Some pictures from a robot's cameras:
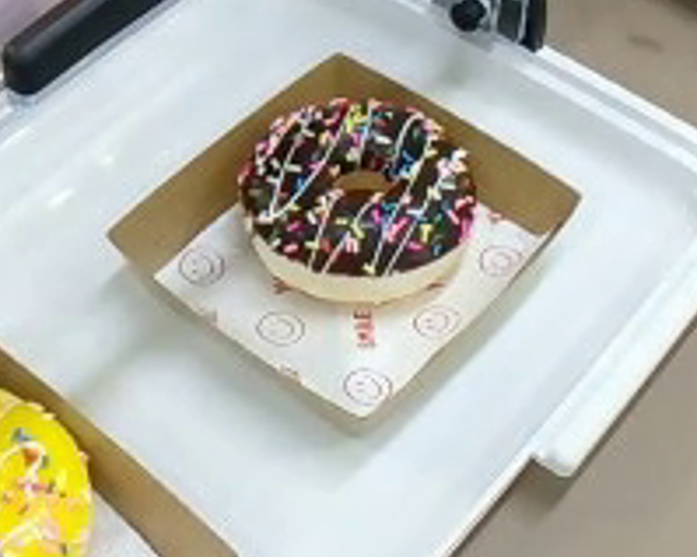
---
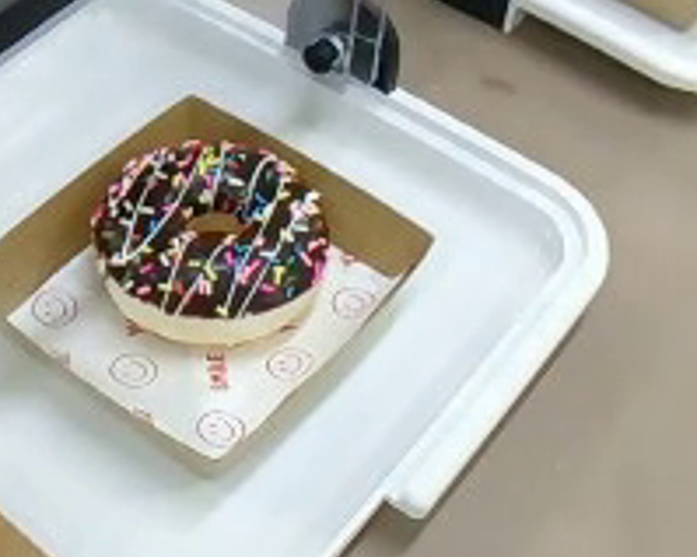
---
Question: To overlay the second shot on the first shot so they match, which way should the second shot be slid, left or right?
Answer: right

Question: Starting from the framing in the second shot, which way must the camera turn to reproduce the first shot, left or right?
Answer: left

